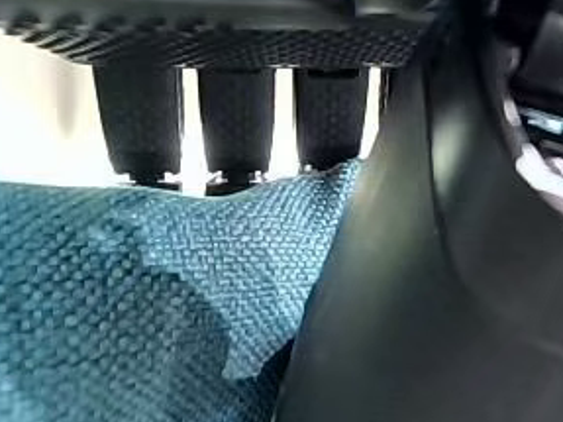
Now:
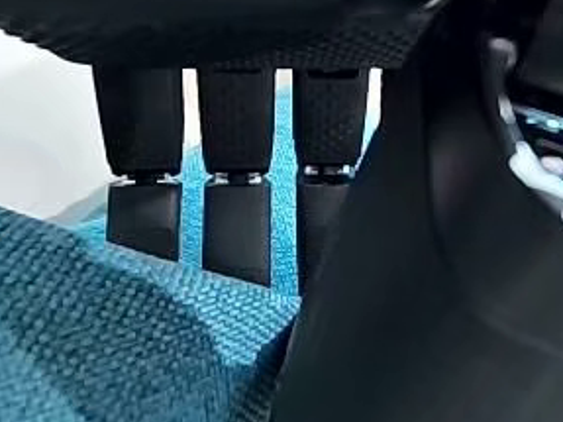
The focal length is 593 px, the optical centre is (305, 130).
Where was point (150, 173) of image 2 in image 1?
on the gripper
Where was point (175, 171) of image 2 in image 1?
on the gripper
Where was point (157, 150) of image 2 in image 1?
on the gripper
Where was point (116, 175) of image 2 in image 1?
on the gripper
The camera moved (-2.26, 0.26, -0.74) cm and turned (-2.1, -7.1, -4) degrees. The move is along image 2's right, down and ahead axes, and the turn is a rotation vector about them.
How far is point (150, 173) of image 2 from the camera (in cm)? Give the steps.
Match in image 1: it moves with the camera, so can't triangulate
Estimated depth ~ 13.5 cm
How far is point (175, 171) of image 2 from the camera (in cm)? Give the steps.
Match in image 1: it moves with the camera, so can't triangulate
Estimated depth ~ 13.7 cm
